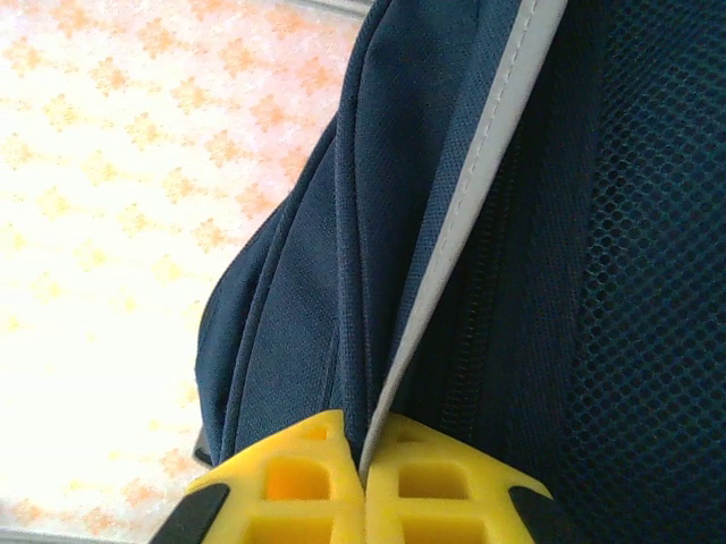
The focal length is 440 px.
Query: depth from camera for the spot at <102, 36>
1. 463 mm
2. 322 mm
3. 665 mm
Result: 3. 665 mm
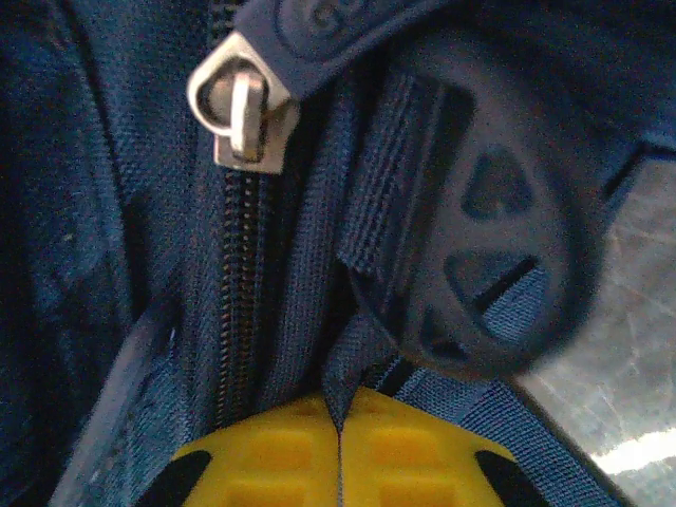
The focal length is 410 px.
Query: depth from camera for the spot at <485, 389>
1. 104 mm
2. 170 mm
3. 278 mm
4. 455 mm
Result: 1. 104 mm
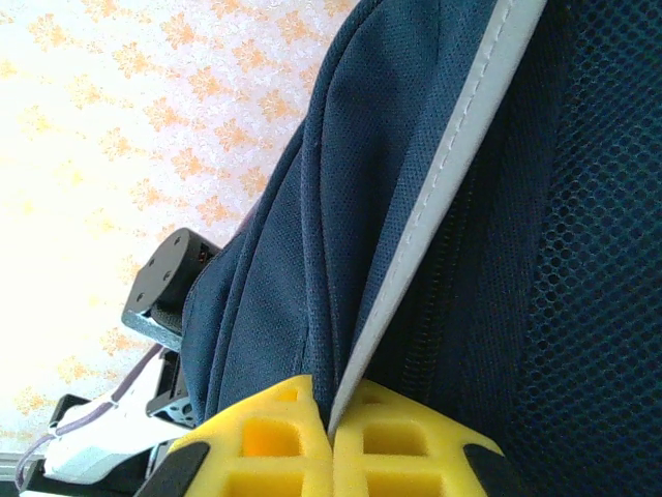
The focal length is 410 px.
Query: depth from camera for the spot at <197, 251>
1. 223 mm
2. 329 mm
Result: 1. 223 mm
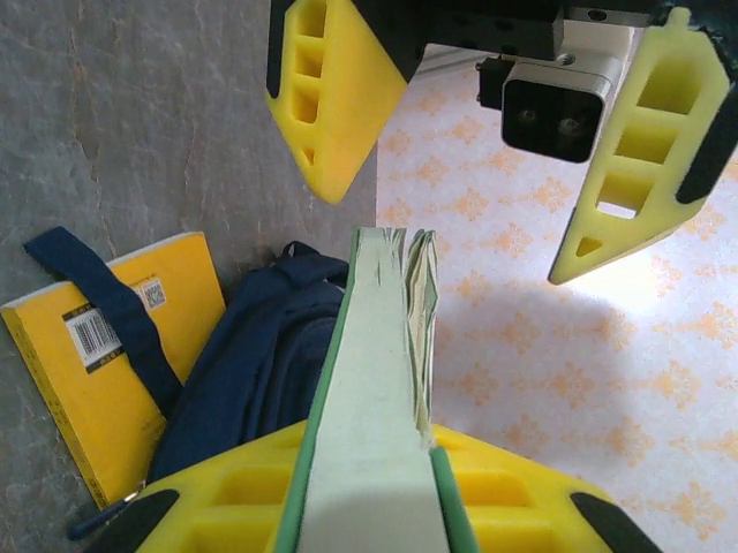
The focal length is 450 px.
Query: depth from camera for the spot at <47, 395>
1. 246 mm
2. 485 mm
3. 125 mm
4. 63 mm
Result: 1. 246 mm
